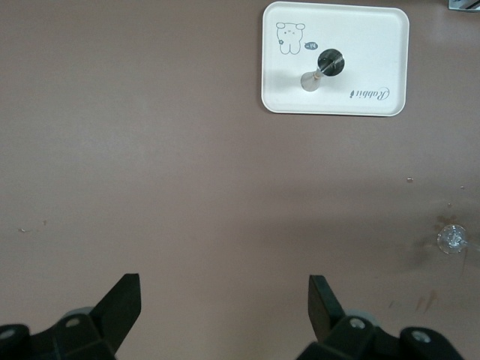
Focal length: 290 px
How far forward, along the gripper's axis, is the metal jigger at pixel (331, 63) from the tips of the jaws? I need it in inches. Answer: 13.6 inches from the fingertips.
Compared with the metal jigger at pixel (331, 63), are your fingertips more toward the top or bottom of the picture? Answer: The fingertips are closer to the bottom edge than the metal jigger at pixel (331, 63).
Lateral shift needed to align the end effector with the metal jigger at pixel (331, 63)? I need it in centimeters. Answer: Should be 15.9 centimeters to the right.
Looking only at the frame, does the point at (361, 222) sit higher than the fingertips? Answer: Yes.
